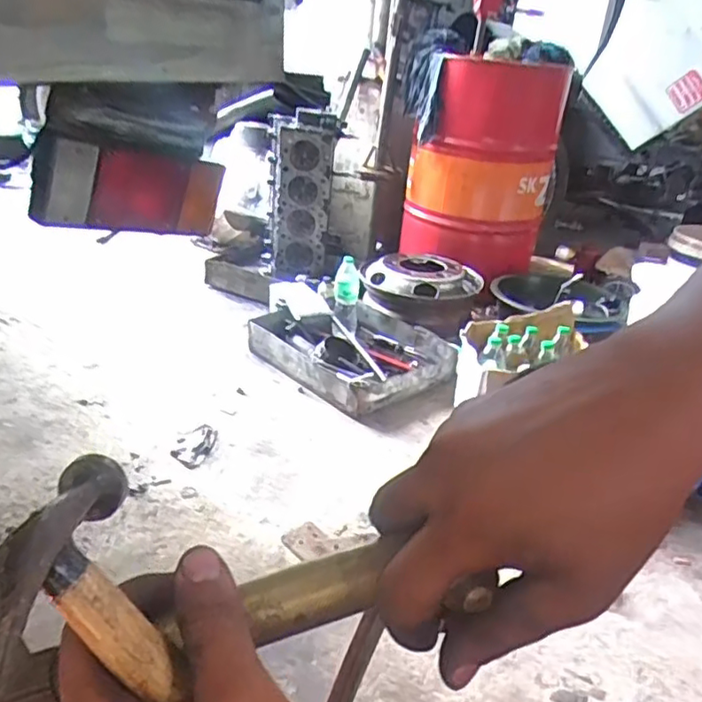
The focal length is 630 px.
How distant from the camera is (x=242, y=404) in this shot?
1.52 metres

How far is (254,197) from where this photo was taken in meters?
2.26

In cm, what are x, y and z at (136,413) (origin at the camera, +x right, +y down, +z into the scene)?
(-50.6, 14.8, 148.0)

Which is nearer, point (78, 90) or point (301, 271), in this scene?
point (78, 90)

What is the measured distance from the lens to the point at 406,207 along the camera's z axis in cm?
209.4

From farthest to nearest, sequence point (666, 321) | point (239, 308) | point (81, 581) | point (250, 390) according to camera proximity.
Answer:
point (239, 308) → point (250, 390) → point (666, 321) → point (81, 581)

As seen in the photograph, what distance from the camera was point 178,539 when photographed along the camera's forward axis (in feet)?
3.79

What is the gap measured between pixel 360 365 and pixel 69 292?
989 millimetres

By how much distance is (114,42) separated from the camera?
0.82m

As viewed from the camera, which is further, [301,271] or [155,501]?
[301,271]

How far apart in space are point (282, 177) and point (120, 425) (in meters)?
0.92

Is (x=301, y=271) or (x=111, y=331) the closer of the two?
(x=111, y=331)

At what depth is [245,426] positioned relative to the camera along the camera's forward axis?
145.7 cm

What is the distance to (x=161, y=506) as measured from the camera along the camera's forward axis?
4.019 ft

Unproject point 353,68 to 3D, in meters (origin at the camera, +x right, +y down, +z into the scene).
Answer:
(0.007, -0.872, 1.932)

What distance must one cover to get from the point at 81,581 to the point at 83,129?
76.2cm

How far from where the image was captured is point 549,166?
2.20m

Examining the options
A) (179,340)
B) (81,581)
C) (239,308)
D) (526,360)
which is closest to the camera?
(81,581)

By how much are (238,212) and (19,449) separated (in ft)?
4.09

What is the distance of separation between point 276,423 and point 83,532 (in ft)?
1.60

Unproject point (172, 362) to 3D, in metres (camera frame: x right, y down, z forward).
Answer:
(-0.487, 0.033, 1.706)

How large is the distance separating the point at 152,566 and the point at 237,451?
337 mm

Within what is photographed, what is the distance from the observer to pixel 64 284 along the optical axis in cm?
197.1
